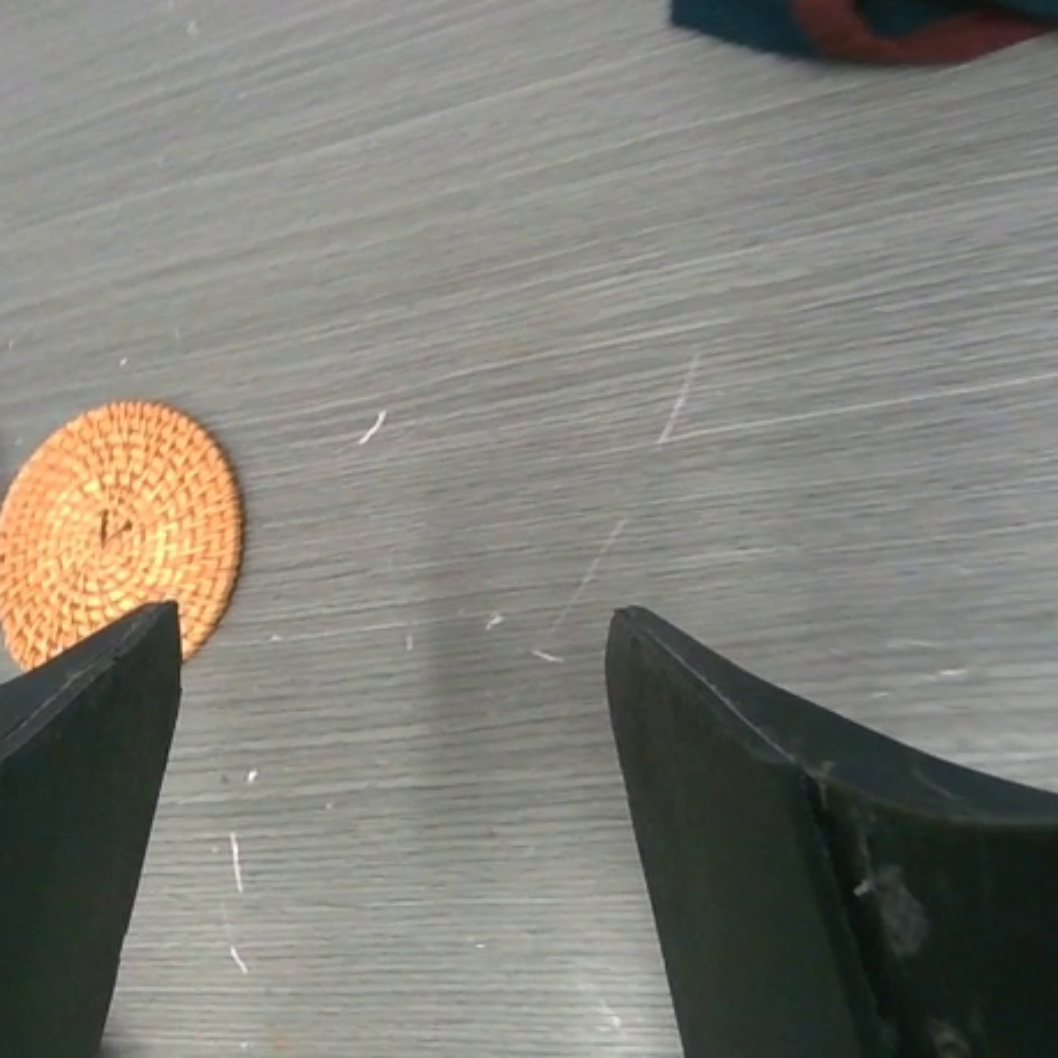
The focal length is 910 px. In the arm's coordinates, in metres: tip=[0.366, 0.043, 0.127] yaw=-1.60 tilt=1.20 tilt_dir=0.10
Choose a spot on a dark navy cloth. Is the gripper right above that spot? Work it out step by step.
Dark navy cloth: pixel (874, 5)
Spot straight below the gripper: (524, 695)
Gap right in the image ~ 0.111 m
Gap up in the image ~ 0.184 m
Image right, in the arm's axes = (cos(yaw), sin(yaw)) = (cos(-1.60), sin(-1.60)) = (-0.029, -1.000)
Image up, in the arm's axes = (-sin(yaw), cos(yaw)) = (1.000, -0.029)
Move = gap right * image right + gap up * image up = 0.111 * (-0.029, -1.000) + 0.184 * (1.000, -0.029) = (0.181, -0.116) m
Goal = tip + move = (0.366, 0.043) + (0.181, -0.116) = (0.547, -0.073) m
Length of the move = sqrt(0.181**2 + (-0.116)**2) = 0.215 m
Lined up (within 0.02 m)? 0.215 >= 0.02, so no
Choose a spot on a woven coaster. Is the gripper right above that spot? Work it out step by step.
Woven coaster: pixel (121, 516)
Spot straight below the gripper: (524, 695)
Gap right in the image ~ -0.131 m
Gap up in the image ~ 0.062 m
Image right, in the arm's axes = (cos(yaw), sin(yaw)) = (cos(-1.60), sin(-1.60)) = (-0.029, -1.000)
Image up, in the arm's axes = (-sin(yaw), cos(yaw)) = (1.000, -0.029)
Move = gap right * image right + gap up * image up = -0.131 * (-0.029, -1.000) + 0.062 * (1.000, -0.029) = (0.066, 0.129) m
Goal = tip + move = (0.366, 0.043) + (0.066, 0.129) = (0.432, 0.172) m
Length of the move = sqrt(0.066**2 + 0.129**2) = 0.145 m
Lined up (within 0.02 m)? 0.145 >= 0.02, so no
